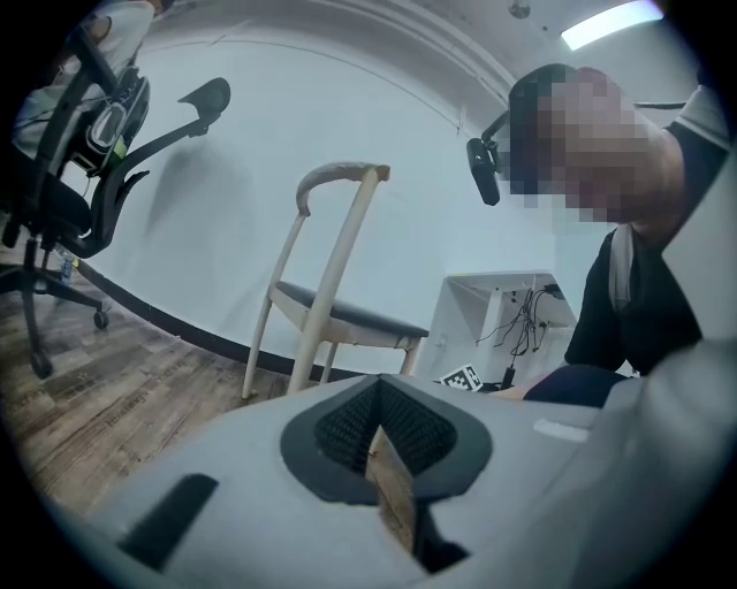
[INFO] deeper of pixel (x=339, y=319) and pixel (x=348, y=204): pixel (x=348, y=204)
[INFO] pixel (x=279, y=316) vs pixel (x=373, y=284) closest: pixel (x=279, y=316)
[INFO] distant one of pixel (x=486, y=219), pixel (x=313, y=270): pixel (x=486, y=219)
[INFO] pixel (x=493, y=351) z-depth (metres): 0.725
